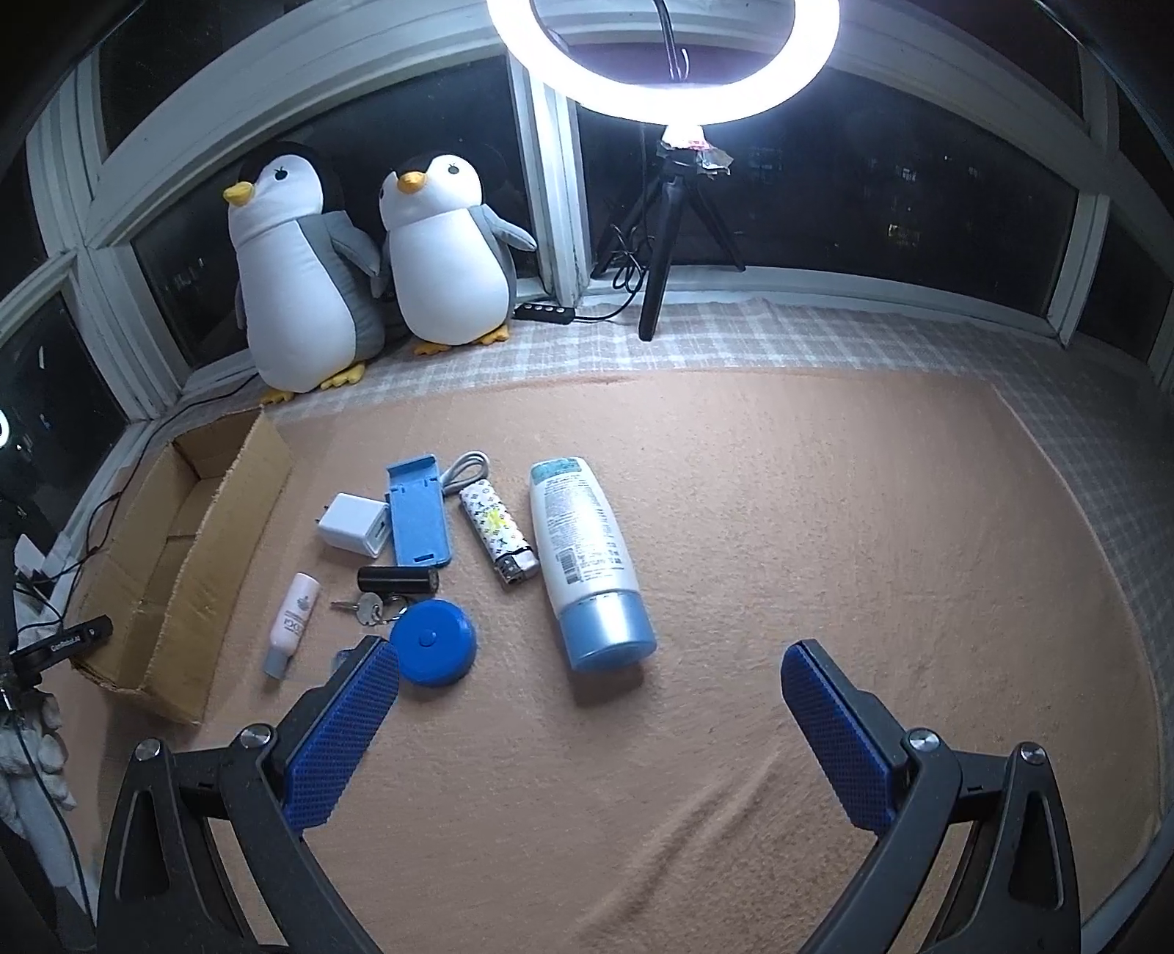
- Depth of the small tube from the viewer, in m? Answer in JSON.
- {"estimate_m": 0.232}
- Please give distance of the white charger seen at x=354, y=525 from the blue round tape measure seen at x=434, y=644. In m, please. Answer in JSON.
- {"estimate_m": 0.104}
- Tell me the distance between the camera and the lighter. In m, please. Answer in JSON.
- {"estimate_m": 0.265}
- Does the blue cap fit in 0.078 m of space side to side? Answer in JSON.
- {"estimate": true}
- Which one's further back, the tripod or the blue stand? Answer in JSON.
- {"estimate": "tripod"}
